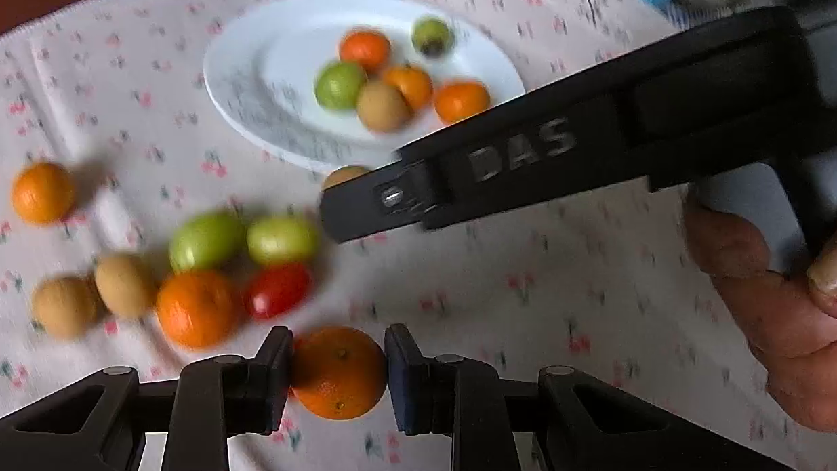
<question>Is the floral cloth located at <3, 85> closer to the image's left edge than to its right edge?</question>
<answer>Yes</answer>
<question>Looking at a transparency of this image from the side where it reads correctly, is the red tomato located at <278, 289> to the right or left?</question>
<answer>Left</answer>
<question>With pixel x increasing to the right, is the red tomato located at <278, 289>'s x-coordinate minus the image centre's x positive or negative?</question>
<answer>Negative</answer>
